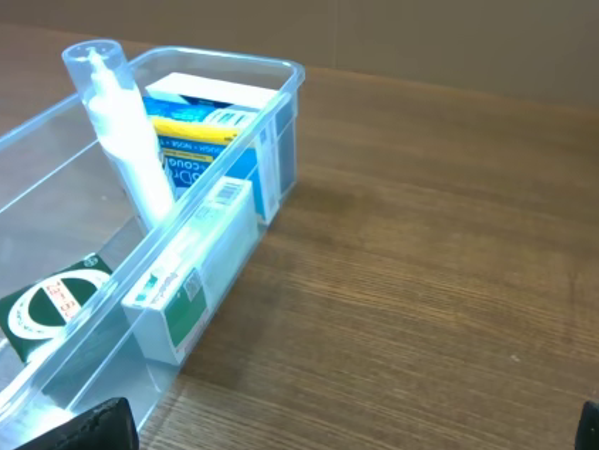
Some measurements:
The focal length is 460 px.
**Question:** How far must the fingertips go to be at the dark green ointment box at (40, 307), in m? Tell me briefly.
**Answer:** About 0.25 meters straight-line.

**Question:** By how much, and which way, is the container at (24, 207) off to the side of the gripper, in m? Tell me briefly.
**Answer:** Roughly 0.23 meters left for the container.

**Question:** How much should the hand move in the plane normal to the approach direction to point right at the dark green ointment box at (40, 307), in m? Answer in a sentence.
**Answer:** Move 0.19 meters left and 0.06 meters down.

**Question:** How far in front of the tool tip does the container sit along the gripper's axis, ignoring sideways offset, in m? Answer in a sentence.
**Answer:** It's 0.21 meters.

